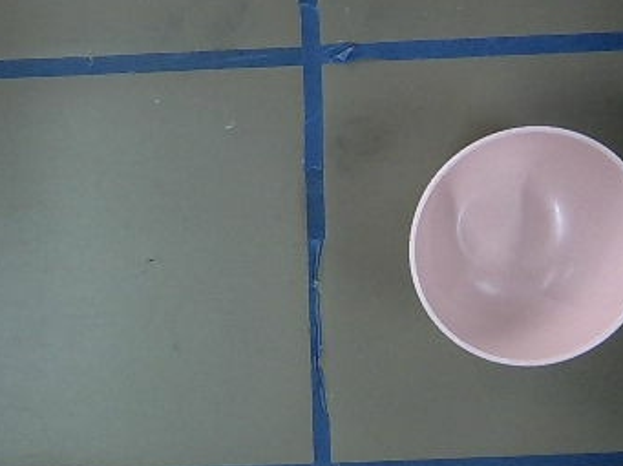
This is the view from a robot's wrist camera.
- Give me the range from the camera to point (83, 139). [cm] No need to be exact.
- approximately 45 centimetres
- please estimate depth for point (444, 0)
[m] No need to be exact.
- approximately 0.44 metres
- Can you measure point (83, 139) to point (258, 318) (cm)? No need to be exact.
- approximately 14 centimetres
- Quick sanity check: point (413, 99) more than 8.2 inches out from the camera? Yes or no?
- yes
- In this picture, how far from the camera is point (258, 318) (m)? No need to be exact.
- approximately 0.47 metres
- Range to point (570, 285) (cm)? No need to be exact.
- approximately 45 centimetres
